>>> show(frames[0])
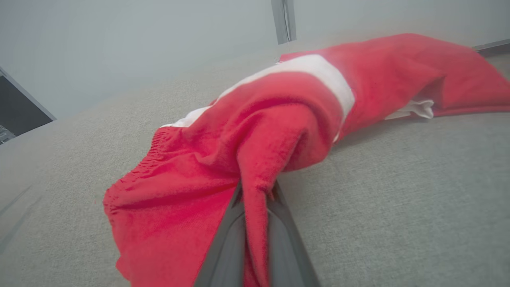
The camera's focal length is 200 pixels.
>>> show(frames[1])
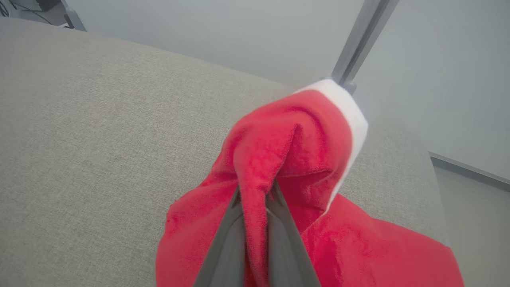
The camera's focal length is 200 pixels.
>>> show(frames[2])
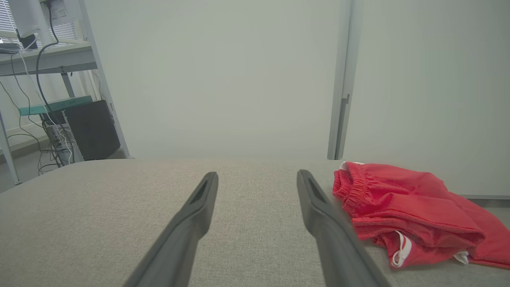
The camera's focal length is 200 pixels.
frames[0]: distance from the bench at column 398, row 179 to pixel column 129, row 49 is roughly 84.7 centimetres
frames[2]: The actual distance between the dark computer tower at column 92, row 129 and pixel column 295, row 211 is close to 175.3 centimetres.
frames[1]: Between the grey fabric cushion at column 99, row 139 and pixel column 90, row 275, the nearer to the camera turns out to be pixel column 90, row 275.
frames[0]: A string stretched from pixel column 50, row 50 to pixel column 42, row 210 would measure 73.8 centimetres.
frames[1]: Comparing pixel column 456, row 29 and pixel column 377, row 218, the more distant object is pixel column 456, row 29.
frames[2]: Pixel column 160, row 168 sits 55.7 centimetres from the camera.
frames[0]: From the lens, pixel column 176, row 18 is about 61.4 centimetres away.
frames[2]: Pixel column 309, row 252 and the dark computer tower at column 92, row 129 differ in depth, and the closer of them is pixel column 309, row 252.
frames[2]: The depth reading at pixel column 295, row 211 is 33.4 centimetres.
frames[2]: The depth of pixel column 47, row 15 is 89.1 centimetres.
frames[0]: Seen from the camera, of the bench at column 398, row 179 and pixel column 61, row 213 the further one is pixel column 61, row 213.
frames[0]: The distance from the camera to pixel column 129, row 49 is 66.3 centimetres.
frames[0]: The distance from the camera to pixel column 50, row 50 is 64.4 centimetres.
